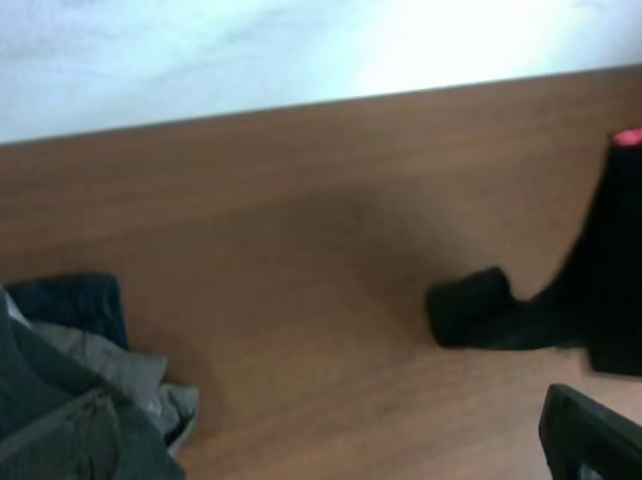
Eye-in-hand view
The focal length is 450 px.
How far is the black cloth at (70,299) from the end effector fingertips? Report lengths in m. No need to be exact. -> 0.43
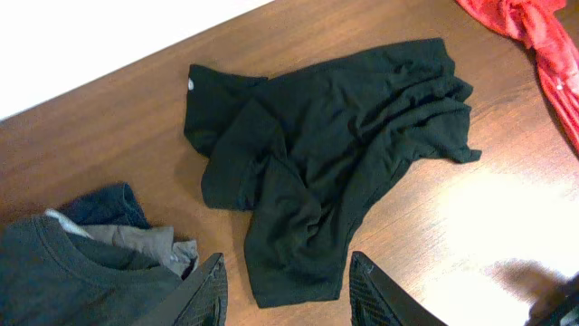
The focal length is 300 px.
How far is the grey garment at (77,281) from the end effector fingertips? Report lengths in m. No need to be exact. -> 0.38
